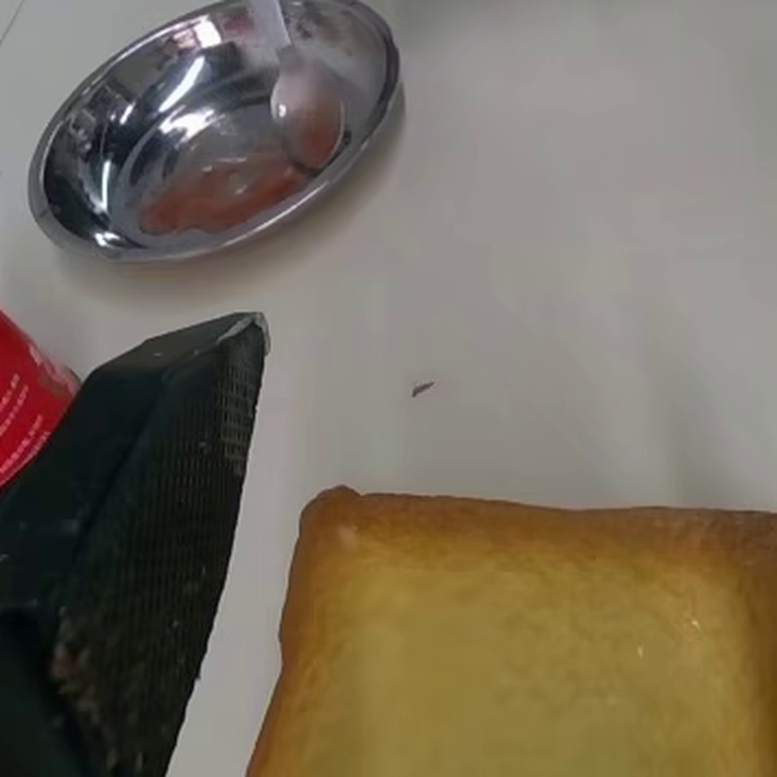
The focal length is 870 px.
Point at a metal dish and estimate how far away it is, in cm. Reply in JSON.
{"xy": [193, 147], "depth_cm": 33.6}
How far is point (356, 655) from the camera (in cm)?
18.0
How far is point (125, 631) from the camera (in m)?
0.063
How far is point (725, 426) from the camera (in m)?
0.226
